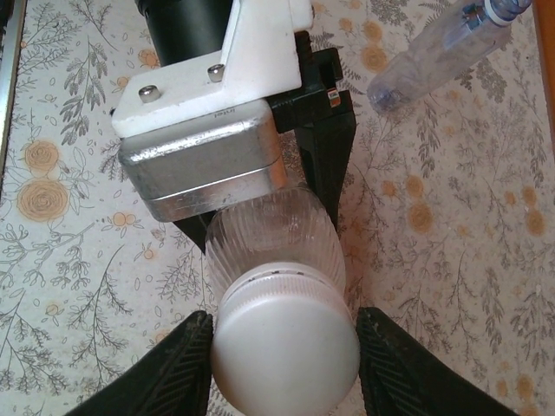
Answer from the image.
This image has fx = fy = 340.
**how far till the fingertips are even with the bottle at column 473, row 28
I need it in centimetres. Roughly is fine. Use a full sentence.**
Only counting the approach direction, the bottle at column 473, row 28 is forward of the fingertip plane by 25 cm.

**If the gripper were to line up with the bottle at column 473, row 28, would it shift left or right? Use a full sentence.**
To reach the bottle at column 473, row 28, the hand has to go right.

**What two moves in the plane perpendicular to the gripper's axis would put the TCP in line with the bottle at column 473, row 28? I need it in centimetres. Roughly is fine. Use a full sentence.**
The alignment correction needed for the bottle at column 473, row 28 in the gripper's frame is 16 cm right and 8 cm up.

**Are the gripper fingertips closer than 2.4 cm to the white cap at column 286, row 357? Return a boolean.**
True

